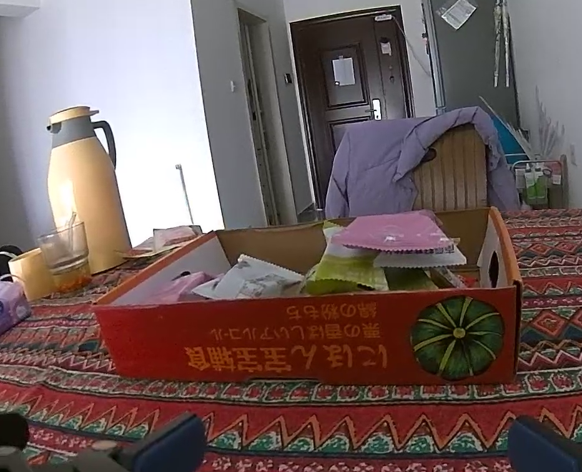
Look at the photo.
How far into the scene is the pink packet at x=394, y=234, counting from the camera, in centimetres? 30.6 cm
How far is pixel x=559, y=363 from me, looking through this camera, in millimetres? 275 mm
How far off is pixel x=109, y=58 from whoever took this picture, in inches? 117.1 in
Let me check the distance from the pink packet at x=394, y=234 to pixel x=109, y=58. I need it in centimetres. 326.9 cm
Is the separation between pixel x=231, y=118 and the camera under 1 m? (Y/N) N
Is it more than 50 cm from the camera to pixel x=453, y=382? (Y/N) N
